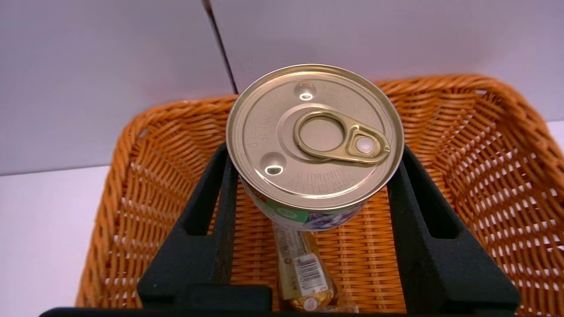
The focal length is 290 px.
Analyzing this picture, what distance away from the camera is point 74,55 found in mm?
189

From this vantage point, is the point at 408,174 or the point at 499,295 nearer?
the point at 499,295

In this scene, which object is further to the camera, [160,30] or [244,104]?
[160,30]

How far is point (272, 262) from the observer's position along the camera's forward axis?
248mm

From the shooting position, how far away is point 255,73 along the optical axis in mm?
211

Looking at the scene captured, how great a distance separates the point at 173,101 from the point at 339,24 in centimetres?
14.0

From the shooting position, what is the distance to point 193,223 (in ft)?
0.30

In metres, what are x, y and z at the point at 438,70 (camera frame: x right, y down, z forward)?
(0.121, -0.071, 0.224)

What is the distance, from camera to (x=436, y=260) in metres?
0.07

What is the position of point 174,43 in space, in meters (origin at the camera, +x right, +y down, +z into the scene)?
(-0.072, -0.076, 0.185)

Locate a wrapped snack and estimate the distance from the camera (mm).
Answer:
(299, 264), 199 mm

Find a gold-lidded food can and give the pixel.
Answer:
(314, 137)

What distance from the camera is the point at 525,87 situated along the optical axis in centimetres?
24.8

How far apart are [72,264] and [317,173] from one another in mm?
280

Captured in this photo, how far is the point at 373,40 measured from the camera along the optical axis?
0.20 metres

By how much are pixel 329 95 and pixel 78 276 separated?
11.09 inches

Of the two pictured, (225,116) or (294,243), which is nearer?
(294,243)

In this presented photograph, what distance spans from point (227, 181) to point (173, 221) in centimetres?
16.0

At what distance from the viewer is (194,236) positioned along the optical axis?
8.2 cm
